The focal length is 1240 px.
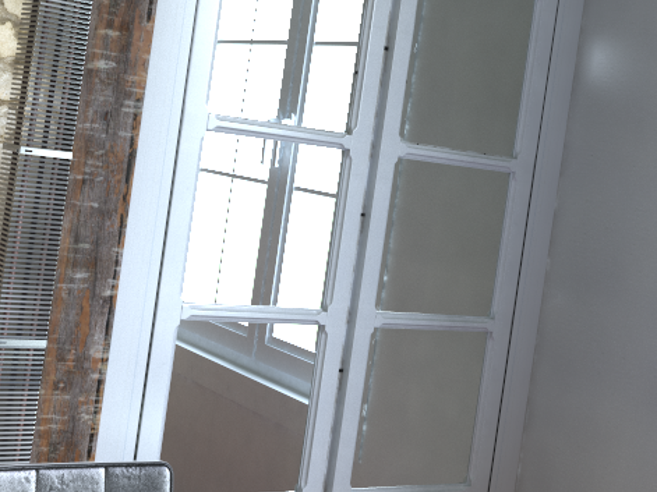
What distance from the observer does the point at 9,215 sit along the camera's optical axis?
2545mm

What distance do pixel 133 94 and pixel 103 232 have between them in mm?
303

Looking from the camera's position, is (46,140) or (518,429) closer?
(46,140)

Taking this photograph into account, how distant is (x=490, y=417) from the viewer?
3373mm

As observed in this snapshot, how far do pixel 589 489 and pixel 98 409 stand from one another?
1.33 metres

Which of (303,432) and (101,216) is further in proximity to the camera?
(303,432)

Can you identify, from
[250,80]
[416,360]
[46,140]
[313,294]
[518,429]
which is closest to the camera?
[46,140]

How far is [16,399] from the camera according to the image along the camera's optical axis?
259 cm

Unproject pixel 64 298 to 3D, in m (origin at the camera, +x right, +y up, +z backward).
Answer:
(-0.56, -0.11, -2.61)

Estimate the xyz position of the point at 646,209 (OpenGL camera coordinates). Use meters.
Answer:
(0.80, 0.09, -3.15)

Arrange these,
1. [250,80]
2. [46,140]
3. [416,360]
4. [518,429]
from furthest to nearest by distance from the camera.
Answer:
[518,429]
[416,360]
[250,80]
[46,140]

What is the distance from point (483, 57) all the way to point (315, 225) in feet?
2.15

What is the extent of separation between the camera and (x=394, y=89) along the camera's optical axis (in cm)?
303

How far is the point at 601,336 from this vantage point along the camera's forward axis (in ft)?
10.7

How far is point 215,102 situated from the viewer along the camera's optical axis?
2.77m

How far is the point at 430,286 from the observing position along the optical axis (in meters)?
3.21

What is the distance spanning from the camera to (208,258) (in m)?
2.82

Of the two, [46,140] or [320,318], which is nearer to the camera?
[46,140]

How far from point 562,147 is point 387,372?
2.63 ft

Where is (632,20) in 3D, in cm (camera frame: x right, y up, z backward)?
(80, 59, -322)

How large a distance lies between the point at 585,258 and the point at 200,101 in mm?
1182

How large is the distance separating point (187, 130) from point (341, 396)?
0.81 metres

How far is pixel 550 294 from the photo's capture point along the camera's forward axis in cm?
341
